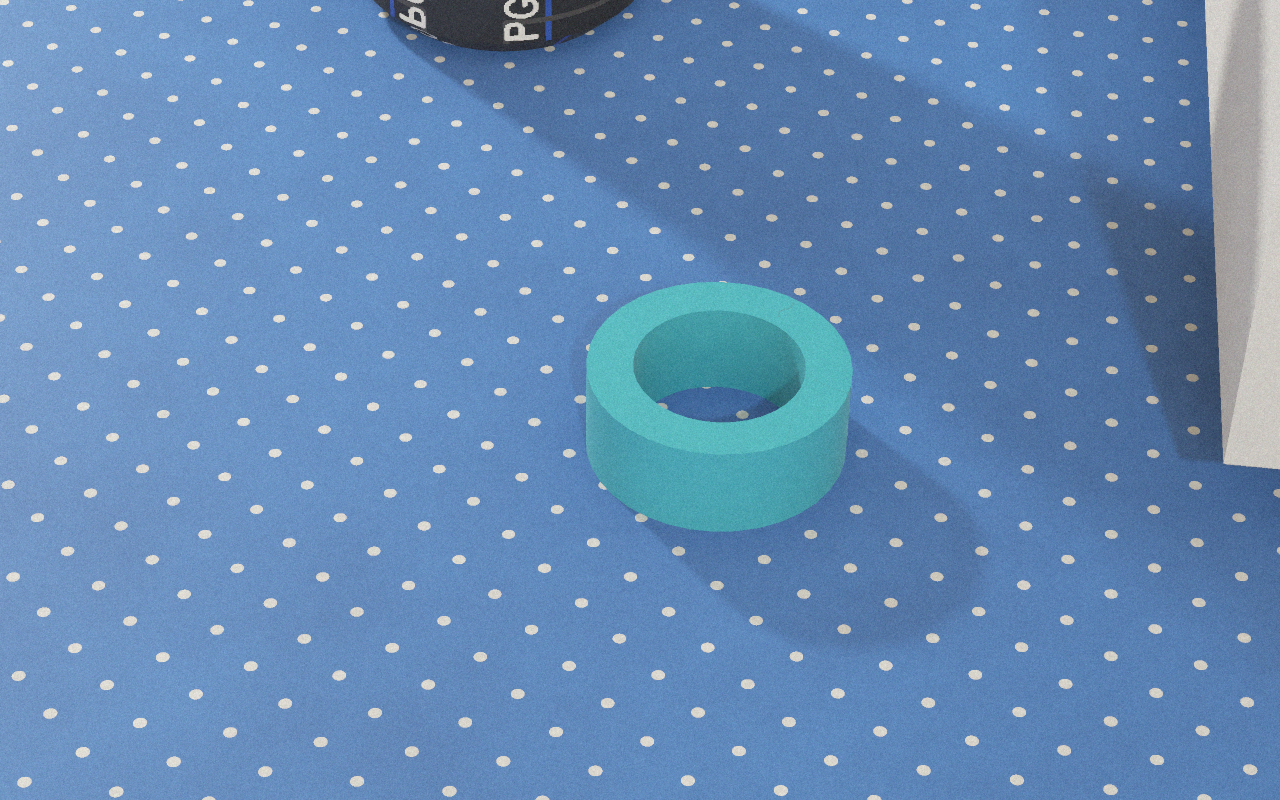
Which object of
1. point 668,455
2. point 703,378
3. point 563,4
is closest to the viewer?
point 668,455

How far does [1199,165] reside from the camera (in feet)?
2.035

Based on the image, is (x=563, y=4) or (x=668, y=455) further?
(x=563, y=4)

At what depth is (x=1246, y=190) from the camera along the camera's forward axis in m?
0.524

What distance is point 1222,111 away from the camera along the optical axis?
576 millimetres

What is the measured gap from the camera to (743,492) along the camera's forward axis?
1.728 ft

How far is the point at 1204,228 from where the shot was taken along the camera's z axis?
60.4 centimetres

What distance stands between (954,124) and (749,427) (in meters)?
0.132

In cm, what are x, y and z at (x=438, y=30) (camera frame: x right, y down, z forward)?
(-4.4, -8.1, 64.1)

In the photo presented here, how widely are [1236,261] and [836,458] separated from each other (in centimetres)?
8.1

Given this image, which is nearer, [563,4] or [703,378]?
[703,378]

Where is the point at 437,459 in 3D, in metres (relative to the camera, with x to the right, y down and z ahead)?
(-0.038, 0.011, 0.546)

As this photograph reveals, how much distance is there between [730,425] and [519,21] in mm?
147

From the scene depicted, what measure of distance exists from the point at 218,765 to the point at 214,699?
0.050 feet

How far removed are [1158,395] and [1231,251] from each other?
0.123ft

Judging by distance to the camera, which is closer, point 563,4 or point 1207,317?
point 1207,317

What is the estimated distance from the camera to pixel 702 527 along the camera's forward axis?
532mm

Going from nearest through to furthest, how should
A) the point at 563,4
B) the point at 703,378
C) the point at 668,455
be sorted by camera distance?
the point at 668,455, the point at 703,378, the point at 563,4

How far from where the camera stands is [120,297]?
1.905 feet

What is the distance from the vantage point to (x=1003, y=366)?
0.569 meters

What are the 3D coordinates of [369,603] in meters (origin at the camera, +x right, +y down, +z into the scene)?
(-0.048, 0.036, 0.517)

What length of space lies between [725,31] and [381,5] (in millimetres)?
77

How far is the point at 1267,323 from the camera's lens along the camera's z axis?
0.498m
